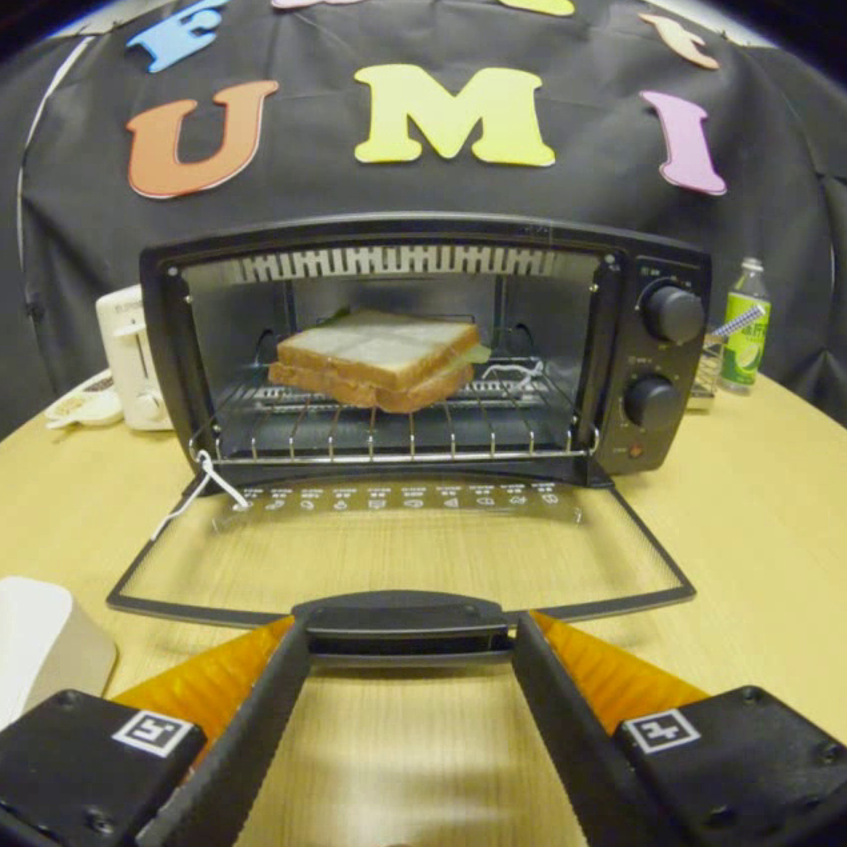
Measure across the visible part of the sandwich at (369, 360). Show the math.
Actual size ~ 12.3 cm
Endpoints: (277, 350), (474, 372)
Size in pixels = sqrt((474 - 277)**2 + (372 - 350)**2) = 198 px
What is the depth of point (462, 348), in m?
0.262
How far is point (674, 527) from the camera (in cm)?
23.5
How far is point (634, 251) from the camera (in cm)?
17.6
